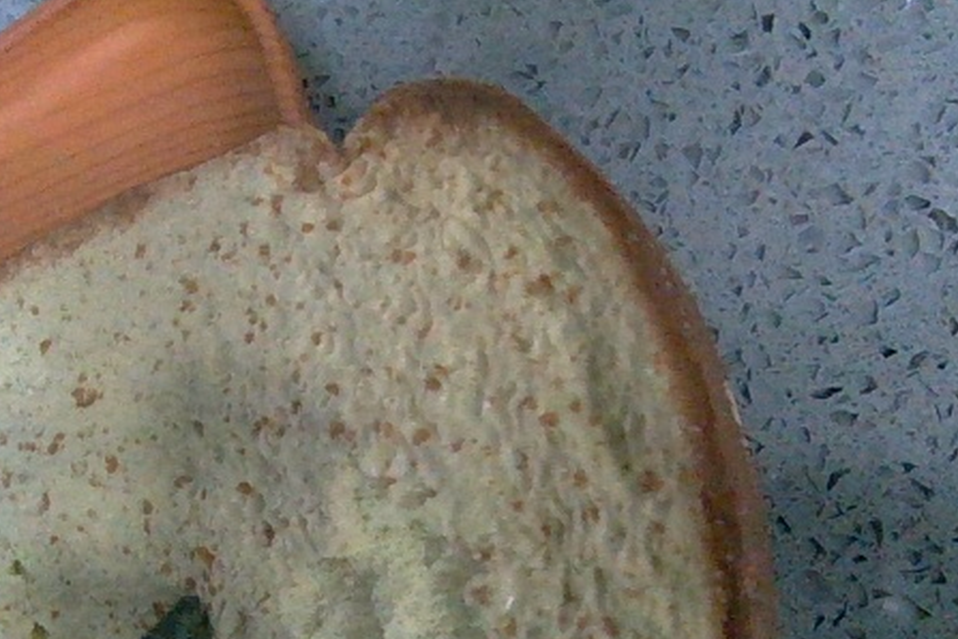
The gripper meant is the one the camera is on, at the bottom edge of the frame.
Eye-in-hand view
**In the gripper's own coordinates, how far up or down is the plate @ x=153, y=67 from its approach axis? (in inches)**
Move 2 inches up.

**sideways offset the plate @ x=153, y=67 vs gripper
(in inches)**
Roughly 2 inches left for the plate @ x=153, y=67.

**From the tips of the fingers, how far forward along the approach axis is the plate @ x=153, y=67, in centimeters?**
Approx. 9 centimeters.

